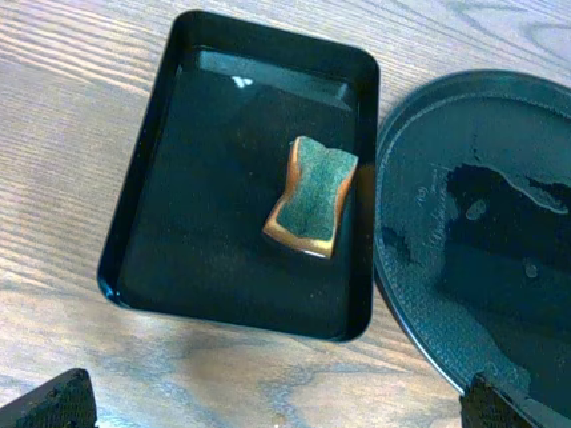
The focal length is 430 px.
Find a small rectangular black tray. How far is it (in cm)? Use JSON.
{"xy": [198, 200], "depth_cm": 34.8}
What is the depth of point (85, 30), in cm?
39.4
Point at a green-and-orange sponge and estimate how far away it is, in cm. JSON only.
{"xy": [314, 198], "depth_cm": 33.2}
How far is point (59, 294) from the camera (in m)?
0.304
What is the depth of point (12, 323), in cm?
29.1
